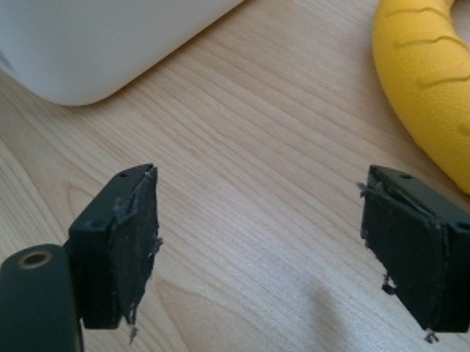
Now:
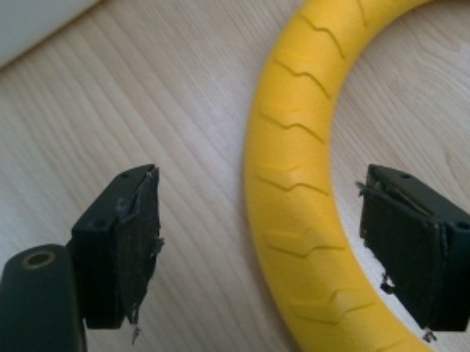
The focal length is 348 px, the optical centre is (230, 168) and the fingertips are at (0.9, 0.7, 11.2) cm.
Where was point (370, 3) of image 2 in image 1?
out of view
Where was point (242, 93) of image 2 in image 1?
[351, 70]
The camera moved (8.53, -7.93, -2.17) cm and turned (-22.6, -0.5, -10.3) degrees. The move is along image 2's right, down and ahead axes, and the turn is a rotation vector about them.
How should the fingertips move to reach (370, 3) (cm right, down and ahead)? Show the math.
Same point in image 1: out of view, so can't triangulate
Depth by eye ≈ 16.6 cm
Right of the camera = (x − centre x) × depth ÷ focal length = (370 − 230) × 16.6 ÷ 348 = 6.7 cm
Down from the camera = (y − centre y) × depth ÷ focal length = (3 − 168) × 16.6 ÷ 348 = -7.9 cm
Offset = (right, down, depth) − fingertips = (6.7, -7.9, 16.6) − (0.9, 0.7, 11.2) = (5.8, -8.6, 5.4) cm
Between the fingers? no
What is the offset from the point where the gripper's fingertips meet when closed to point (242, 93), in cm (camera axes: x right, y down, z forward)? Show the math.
Same point in image 1: (351, 70)
Lens distortion: small
With the camera's turn undone = (351, 70) rotated by (22.6, 0.5, 10.3) degrees = (413, -75)
Parallax in x = 413 − 242 = 171 px
Pixels from centre = 413 − 230 = 183 px
Depth = (focal length × move right − pixels from centre × move ahead) ÷ parallax = (348 × 8.53 − 183 × (-2.17)) ÷ 171 = (2968.44 − (-397.11)) ÷ 171 = 3365.55 ÷ 171 = 19.7 cm
Right of the camera = (x − centre x) × depth ÷ focal length = (242 − 230) × 19.7 ÷ 348 = 0.7 cm
Down from the camera = (y − centre y) × depth ÷ focal length = (93 − 168) × 19.7 ÷ 348 = -4.2 cm
Offset = (right, down, depth) − fingertips = (0.7, -4.2, 19.7) − (0.9, 0.7, 11.2) = (-0.2, -4.9, 8.5) cm
Between the fingers? no
